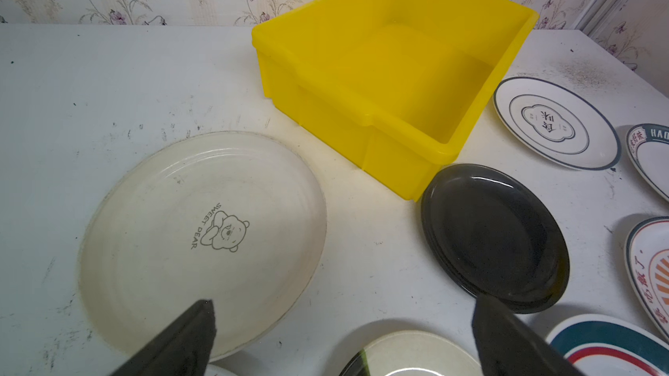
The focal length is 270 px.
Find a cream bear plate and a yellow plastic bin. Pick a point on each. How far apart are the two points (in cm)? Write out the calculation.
Cream bear plate: at (210, 224), depth ≈ 25.7 cm
Yellow plastic bin: at (383, 64), depth ≈ 44.4 cm
Gap across the image ≈ 28.4 cm
Depth gap = 44.4 − 25.7 = 18.7 cm
Distance = √(gap across the image² + depth gap²) = √(28.4² + 18.7²) = 34.0 cm
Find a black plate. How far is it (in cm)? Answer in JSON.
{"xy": [494, 236], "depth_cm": 28.7}
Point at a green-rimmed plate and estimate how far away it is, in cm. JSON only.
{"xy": [634, 366], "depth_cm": 22.9}
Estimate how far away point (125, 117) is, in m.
0.323
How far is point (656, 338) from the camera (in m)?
0.233
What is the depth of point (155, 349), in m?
0.070
